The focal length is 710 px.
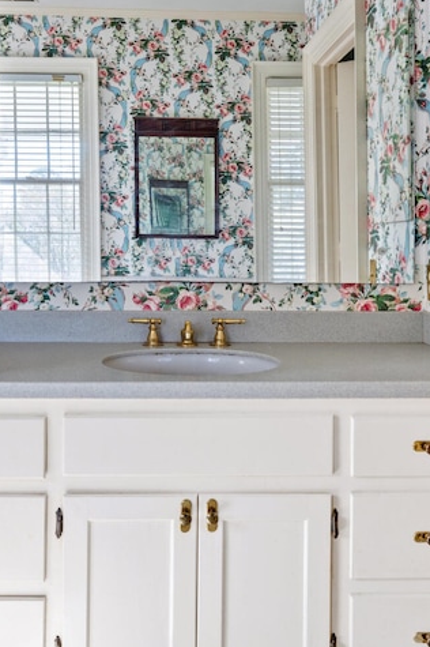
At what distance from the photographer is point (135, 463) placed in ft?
5.51

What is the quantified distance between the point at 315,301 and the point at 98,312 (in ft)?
2.21

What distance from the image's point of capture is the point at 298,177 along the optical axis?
7.20ft

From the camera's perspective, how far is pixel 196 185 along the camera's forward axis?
2148mm

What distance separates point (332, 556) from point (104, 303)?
96cm

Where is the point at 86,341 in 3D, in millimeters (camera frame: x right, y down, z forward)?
(-394, 48, 2178)

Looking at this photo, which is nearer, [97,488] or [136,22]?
[97,488]

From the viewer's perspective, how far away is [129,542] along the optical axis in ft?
5.59

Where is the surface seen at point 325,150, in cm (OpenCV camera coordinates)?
(34, -54, 220)

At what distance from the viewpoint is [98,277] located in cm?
217

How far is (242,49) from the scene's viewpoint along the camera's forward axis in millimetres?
2105

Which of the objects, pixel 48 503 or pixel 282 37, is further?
pixel 282 37

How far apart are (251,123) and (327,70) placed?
29cm

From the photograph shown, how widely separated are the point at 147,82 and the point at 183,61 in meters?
0.13

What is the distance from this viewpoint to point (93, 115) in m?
2.08

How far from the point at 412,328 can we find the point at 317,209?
0.47 metres

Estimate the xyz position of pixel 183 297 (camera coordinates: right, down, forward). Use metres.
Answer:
(-0.10, -0.09, 2.22)

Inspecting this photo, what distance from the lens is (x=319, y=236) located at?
7.33 feet

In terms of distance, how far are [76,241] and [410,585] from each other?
1266mm

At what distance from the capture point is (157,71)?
2081mm

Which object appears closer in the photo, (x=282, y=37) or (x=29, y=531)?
(x=29, y=531)
